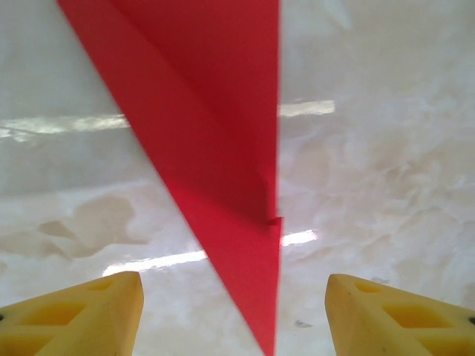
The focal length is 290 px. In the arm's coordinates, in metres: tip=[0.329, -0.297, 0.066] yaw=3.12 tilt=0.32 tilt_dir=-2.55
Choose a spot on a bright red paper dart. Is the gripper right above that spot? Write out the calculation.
Bright red paper dart: at (187, 68)
Spot straight below the gripper: (206, 222)
Error right in the picture ≈ -0.008 m
Error up in the picture ≈ 0.070 m
Picture right, in the arm's axes = (cos(yaw), sin(yaw)) = (cos(3.12), sin(3.12)) = (-1.000, 0.022)
Picture up, in the arm's axes = (-sin(yaw), cos(yaw)) = (-0.022, -1.000)
Move = error right × picture right + error up × picture up = -0.008 × (-1.000, 0.022) + 0.070 × (-0.022, -1.000) = (0.006, -0.070) m
Target = tip + move = (0.329, -0.297) + (0.006, -0.070) = (0.335, -0.367) m
Length of the move = √(0.006² + (-0.070)²) = 0.070 m
Lined up (within 0.02 m)? 0.070 ≥ 0.02, so no
